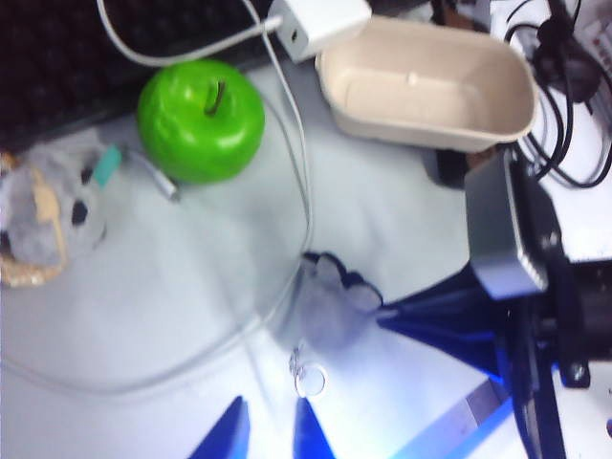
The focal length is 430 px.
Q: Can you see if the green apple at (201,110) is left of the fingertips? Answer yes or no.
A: yes
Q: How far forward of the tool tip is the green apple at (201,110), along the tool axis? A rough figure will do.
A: The green apple at (201,110): 0.21 m.
